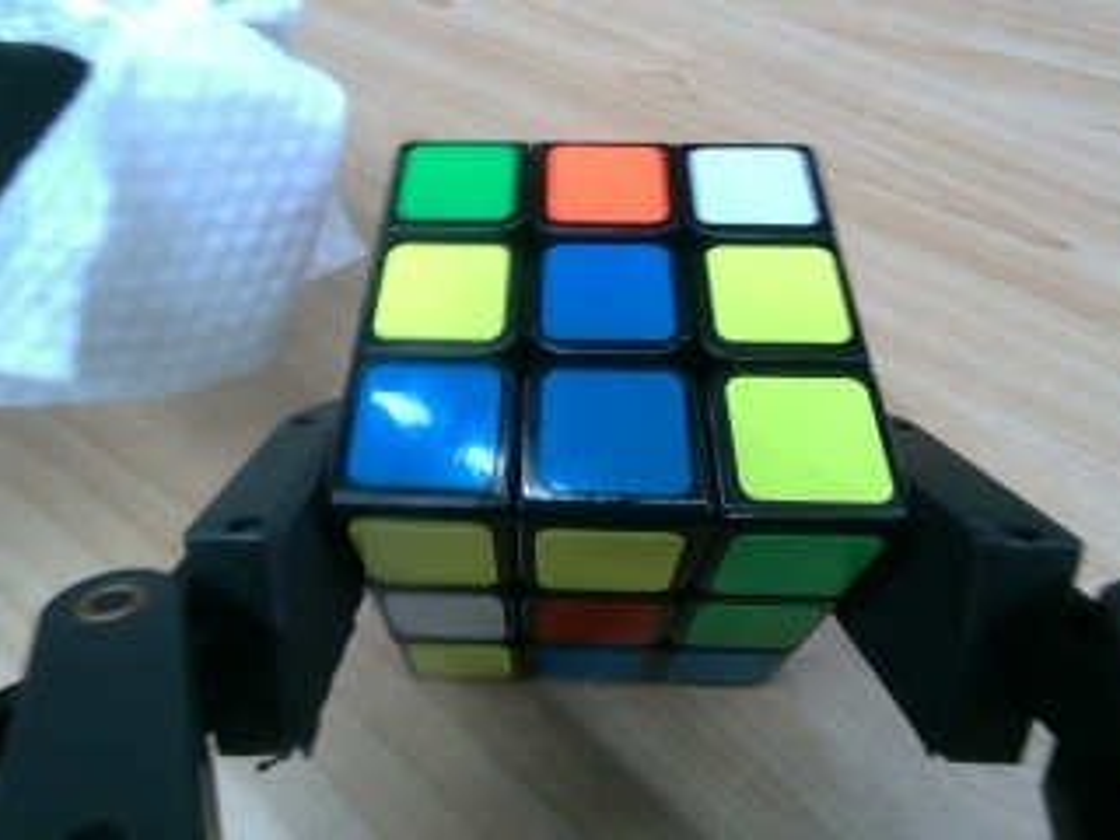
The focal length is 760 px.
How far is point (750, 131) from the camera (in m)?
0.189
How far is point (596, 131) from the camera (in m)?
0.192
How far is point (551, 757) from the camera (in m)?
0.111
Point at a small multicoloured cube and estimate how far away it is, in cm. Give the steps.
Location: (621, 495)
Edges: (348, 410), (880, 416)
Size in pixels = sqrt((880 - 348)**2 + (416 - 410)**2) = 532 px
Real size ~ 4.7 cm
Depth = focal length * real size / size in pixels = 760 * 4.7 / 532 = 6.7 cm
